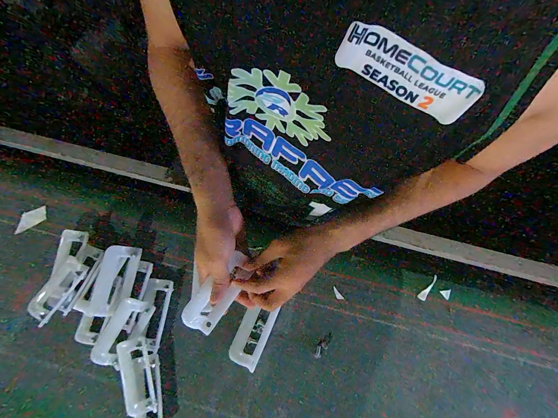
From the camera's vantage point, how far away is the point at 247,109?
290mm

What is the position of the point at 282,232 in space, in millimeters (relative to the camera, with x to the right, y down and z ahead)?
(5, 35, 397)

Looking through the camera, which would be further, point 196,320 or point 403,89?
point 196,320

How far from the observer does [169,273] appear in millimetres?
504

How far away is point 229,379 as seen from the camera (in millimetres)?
484

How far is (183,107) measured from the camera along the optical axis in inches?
14.36

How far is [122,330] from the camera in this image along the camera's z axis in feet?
1.54

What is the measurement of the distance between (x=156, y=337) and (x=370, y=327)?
0.38 metres

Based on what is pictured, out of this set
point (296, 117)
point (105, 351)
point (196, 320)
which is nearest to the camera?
point (296, 117)

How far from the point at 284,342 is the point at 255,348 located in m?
0.06

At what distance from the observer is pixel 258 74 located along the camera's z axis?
244mm

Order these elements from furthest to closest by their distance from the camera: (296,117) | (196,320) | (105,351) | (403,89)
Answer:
(105,351), (196,320), (296,117), (403,89)

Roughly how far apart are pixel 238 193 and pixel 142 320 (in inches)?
11.65

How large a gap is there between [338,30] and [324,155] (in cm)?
11.3

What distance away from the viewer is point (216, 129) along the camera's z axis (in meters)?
0.37

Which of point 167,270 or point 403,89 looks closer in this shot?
point 403,89

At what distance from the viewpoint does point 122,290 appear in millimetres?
483

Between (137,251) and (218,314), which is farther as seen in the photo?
(137,251)

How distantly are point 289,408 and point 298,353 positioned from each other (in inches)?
3.51

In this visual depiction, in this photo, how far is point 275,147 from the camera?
1.055 feet

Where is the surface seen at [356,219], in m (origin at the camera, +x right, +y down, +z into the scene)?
(0.109, 0.015, 0.380)

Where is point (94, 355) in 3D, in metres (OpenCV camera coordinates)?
(-0.310, 0.248, 0.459)

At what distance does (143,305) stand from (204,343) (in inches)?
5.02
